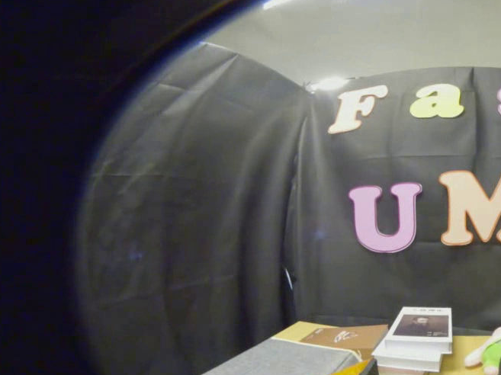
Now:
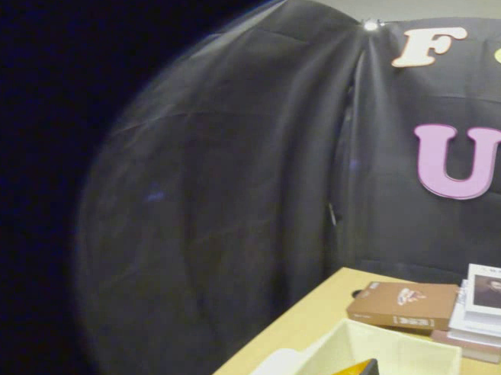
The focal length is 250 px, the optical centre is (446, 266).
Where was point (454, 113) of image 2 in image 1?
[378, 172]
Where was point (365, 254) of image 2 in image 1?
[319, 311]
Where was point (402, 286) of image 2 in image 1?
[341, 330]
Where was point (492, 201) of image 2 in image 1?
[421, 250]
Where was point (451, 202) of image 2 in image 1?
[386, 256]
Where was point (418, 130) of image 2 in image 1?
[351, 194]
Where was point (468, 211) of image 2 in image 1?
[402, 262]
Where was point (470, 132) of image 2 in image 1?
[392, 189]
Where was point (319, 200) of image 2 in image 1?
[274, 261]
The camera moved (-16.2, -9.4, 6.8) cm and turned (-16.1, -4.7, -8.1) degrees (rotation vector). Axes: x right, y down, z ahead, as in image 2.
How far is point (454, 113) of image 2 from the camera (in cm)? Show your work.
In image 1: (378, 172)
Lens distortion: too large to triangulate
Estimated depth ≈ 75.4 cm
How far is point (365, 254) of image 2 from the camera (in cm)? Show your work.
In image 1: (319, 311)
Lens distortion: too large to triangulate
Estimated depth ≈ 104.5 cm
